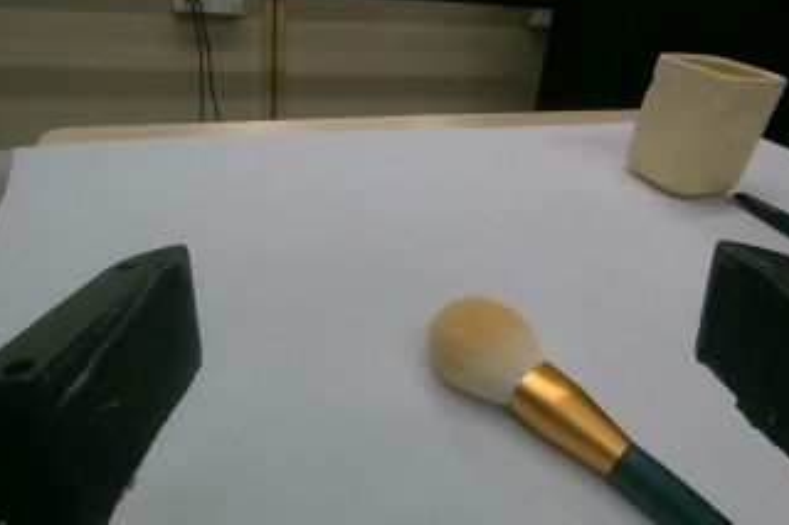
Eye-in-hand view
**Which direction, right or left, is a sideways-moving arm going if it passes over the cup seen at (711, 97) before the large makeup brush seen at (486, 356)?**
left

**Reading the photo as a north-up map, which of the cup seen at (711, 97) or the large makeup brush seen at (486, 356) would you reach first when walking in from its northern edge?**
the cup

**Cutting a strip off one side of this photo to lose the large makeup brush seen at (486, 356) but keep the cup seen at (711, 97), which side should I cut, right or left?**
left

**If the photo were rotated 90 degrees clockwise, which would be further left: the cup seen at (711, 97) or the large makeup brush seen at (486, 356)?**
the large makeup brush

